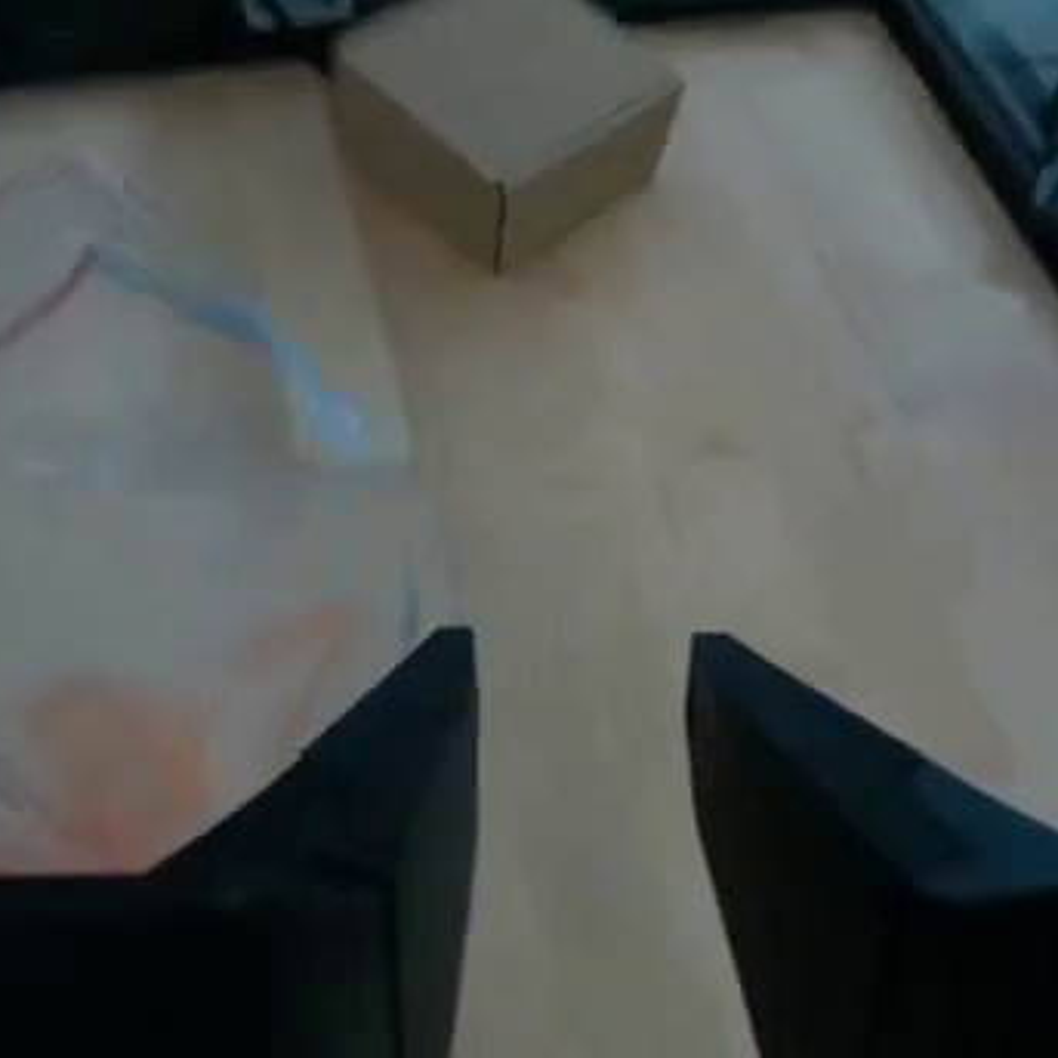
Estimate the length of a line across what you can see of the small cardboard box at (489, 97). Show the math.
Real span ≈ 12.7 cm
Opposite edges: (380, 13), (619, 198)
Span in the image = √((619 - 380)² + (198 - 13)²) = 302 px
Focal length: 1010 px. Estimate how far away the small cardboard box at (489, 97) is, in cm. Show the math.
Distance = focal length · real span / span in the image = 1010 · 12.7 / 302 = 42.5 cm
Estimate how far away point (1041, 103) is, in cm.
47.9
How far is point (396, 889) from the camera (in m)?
0.061
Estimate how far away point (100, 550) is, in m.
0.350
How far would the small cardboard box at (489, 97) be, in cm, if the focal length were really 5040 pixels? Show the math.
Distance = focal length · real span / span in the image = 5040 · 12.7 / 302 = 211.9 cm
